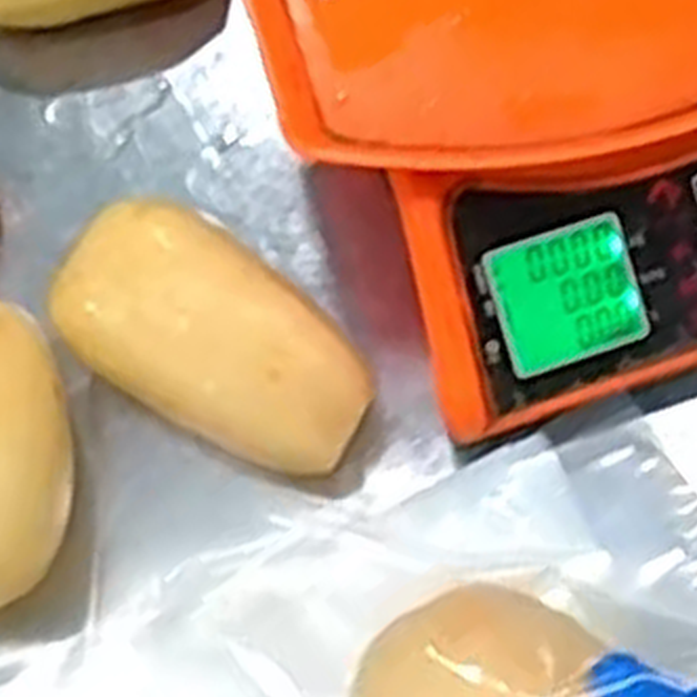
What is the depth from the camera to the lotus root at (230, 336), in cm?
57.6
